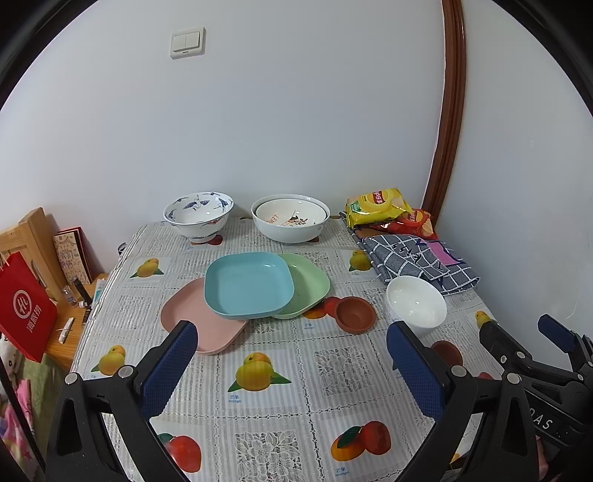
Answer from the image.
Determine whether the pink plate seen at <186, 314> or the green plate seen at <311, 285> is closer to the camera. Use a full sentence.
Checking the pink plate seen at <186, 314> against the green plate seen at <311, 285>, the one with less depth is the pink plate.
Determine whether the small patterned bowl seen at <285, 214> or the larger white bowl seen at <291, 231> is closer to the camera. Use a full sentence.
Checking the small patterned bowl seen at <285, 214> against the larger white bowl seen at <291, 231>, the one with less depth is the larger white bowl.
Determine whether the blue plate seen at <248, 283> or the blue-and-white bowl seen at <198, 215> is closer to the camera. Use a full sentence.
Checking the blue plate seen at <248, 283> against the blue-and-white bowl seen at <198, 215>, the one with less depth is the blue plate.
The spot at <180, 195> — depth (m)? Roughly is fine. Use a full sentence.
In camera coordinates, the spot at <180, 195> has a depth of 0.58 meters.
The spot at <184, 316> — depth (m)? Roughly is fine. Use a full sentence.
Along the camera's viewing axis, the spot at <184, 316> is 0.36 meters out.
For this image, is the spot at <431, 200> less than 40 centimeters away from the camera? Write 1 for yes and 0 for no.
0
